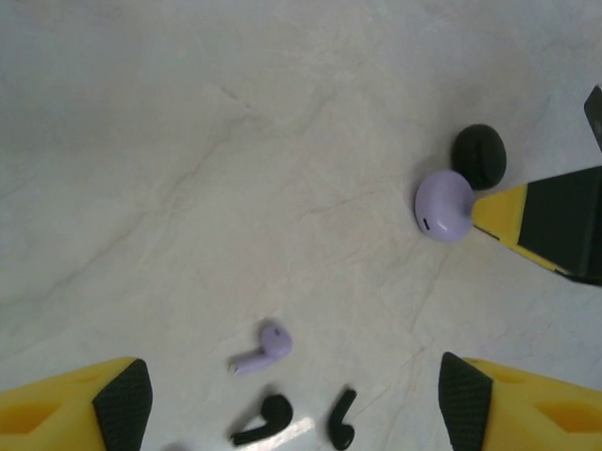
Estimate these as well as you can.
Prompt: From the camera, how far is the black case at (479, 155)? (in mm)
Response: About 286 mm.

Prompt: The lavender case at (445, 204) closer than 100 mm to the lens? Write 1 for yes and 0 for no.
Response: 0

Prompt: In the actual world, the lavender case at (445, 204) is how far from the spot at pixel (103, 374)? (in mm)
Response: About 227 mm.

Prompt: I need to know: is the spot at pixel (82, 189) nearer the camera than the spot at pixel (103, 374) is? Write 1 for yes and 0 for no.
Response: 0

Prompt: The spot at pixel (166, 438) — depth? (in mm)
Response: About 169 mm.

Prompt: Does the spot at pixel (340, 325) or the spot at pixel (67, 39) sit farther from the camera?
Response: The spot at pixel (340, 325).

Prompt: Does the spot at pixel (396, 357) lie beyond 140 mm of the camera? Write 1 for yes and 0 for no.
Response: 1

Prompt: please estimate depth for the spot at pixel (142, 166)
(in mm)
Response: About 171 mm.

